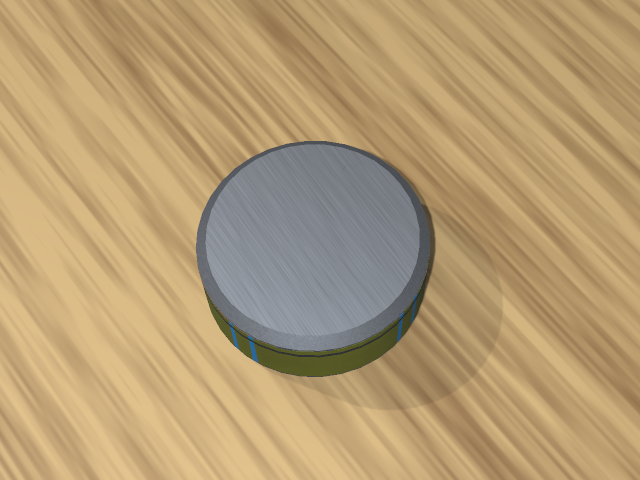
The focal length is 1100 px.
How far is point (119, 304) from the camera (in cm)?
42.2
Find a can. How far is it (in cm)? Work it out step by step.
Location: (313, 257)
Edge pixels: (313, 141), (313, 376)
Apparent span = 376 - 141 = 235 px
True span: about 8.7 cm
Distance from the camera = focal length * true span / apparent span = 1100 * 8.7 / 235 = 40.7 cm
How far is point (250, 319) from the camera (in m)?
0.38
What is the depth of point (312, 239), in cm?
39.4
